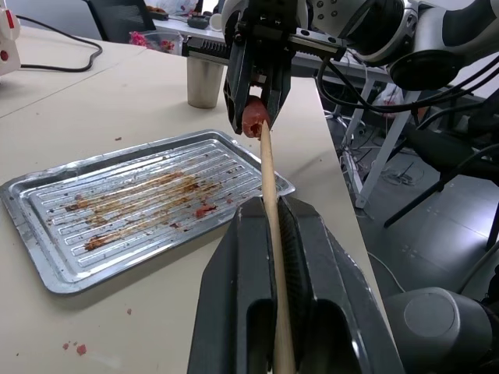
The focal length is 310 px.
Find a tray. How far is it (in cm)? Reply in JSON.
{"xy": [93, 226], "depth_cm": 23.9}
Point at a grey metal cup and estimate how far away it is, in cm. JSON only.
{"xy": [206, 82], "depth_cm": 46.0}
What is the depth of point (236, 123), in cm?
18.8
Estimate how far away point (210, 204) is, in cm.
28.5
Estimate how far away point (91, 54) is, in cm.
63.2
